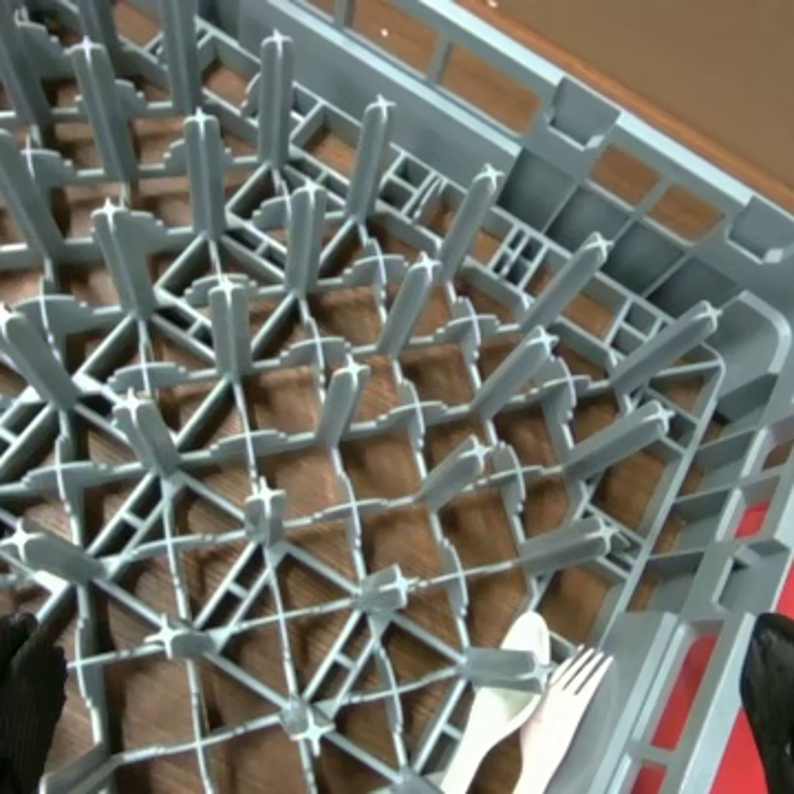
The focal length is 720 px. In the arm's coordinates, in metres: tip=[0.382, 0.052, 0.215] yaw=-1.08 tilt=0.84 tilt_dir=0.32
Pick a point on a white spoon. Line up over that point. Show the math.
White spoon: pixel (517, 638)
Where the gripper would land: (299, 671)
Error right in the image ≈ 0.089 m
Error up in the image ≈ 0.014 m
Image right, in the arm's axes = (cos(yaw), sin(yaw)) = (cos(-1.08), sin(-1.08)) = (0.471, -0.882)
Image up, in the arm's axes = (-sin(yaw), cos(yaw)) = (0.882, 0.471)
Move = error right × image right + error up × image up = 0.089 × (0.471, -0.882) + 0.014 × (0.882, 0.471) = (0.054, -0.072) m
New position = tip + move = (0.382, 0.052) + (0.054, -0.072) = (0.436, -0.020) m
Length of the move = √(0.054² + (-0.072)²) = 0.090 m
Lined up before the move (within 0.02 m)? 0.090 ≥ 0.02, so no
